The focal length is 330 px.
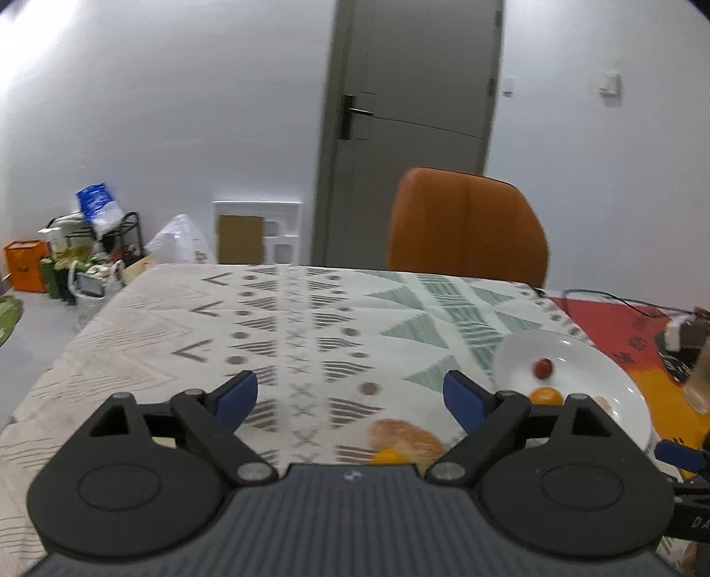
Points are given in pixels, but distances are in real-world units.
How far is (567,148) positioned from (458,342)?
111.5cm

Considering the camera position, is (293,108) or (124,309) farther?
(293,108)

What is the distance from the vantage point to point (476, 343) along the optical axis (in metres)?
0.384

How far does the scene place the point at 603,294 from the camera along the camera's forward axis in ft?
2.001

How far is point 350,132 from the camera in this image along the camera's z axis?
1.491 m

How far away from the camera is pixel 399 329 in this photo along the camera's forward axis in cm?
39.2

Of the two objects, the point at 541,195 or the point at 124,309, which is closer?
the point at 124,309

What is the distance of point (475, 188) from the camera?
0.798 m

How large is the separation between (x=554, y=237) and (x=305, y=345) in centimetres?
118.5

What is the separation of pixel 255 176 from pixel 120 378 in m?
1.478

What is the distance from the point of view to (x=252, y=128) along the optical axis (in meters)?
1.422

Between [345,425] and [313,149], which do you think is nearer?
[345,425]

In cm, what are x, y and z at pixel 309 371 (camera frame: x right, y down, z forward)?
(-4.1, 7.1, 30.6)

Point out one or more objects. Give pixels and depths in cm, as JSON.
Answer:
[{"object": "patterned tablecloth", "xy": [177, 328], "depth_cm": 34.6}]

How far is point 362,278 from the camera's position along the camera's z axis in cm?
50.6

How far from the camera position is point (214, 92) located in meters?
1.301

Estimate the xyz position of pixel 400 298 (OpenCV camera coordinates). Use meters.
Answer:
(0.068, 0.004, 0.462)

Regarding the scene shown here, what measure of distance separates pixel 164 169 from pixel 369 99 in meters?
1.113
